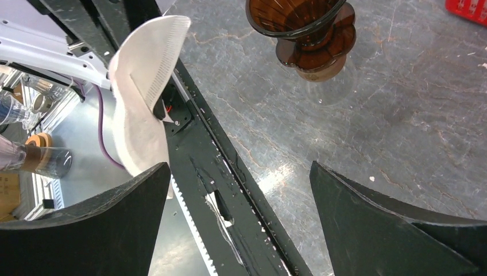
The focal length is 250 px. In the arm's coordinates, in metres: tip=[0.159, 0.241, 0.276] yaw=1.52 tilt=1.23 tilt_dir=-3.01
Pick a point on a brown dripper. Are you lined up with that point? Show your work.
Brown dripper: at (304, 29)
Going straight down, the gripper lands at: (319, 196)
Error right in the image ≈ 0.039 m (measured in the arm's xy plane; from this camera angle, the point appears left of the landing spot)
Error up in the image ≈ 0.126 m
Image right, in the arm's axes = (cos(yaw), sin(yaw)) = (cos(1.52), sin(1.52)) = (0.051, 0.999)
Image up, in the arm's axes = (-sin(yaw), cos(yaw)) = (-0.999, 0.051)
Move = error right × image right + error up × image up = 0.039 × (0.051, 0.999) + 0.126 × (-0.999, 0.051) = (-0.124, 0.045) m
Target = tip + move = (0.159, 0.241) + (-0.124, 0.045) = (0.035, 0.286) m
Length of the move = √((-0.124)² + 0.045²) = 0.132 m
Lined up (within 0.02 m)? 0.132 ≥ 0.02, so no
